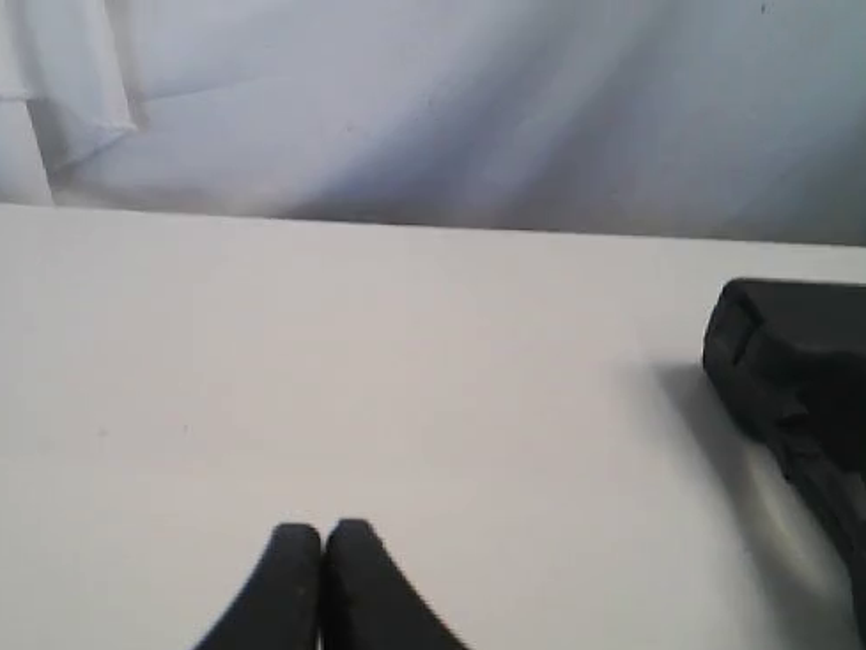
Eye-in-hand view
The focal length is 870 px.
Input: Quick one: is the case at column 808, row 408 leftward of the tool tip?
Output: Nope
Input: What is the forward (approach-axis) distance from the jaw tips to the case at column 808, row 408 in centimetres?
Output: I'd say 28.5 centimetres.
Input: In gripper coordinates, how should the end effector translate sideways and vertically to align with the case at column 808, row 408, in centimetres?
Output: You'd move 23.0 centimetres right and 8.4 centimetres down.
